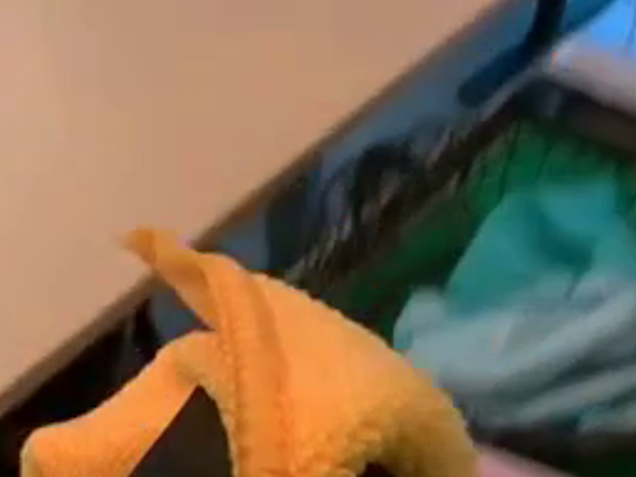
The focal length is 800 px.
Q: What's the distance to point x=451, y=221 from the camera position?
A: 78.3 centimetres.
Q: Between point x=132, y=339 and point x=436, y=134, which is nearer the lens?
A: Point x=132, y=339.
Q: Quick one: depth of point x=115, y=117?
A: 87.1 centimetres.
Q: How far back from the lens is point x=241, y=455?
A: 8.2 centimetres.
